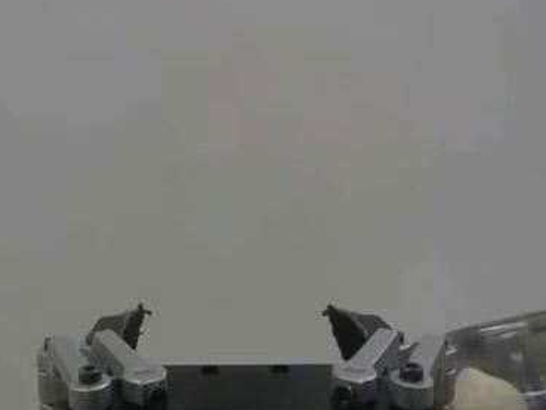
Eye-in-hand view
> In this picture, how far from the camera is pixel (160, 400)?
It's roughly 6.0 inches from the lens.
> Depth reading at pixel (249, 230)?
The camera is 20.9 inches from pixel (249, 230).
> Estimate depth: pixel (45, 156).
Looks like 18.9 inches.
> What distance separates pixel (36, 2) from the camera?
It's 18.8 inches away.
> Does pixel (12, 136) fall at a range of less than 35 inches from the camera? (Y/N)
Y
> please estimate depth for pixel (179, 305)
20.2 inches, roughly.
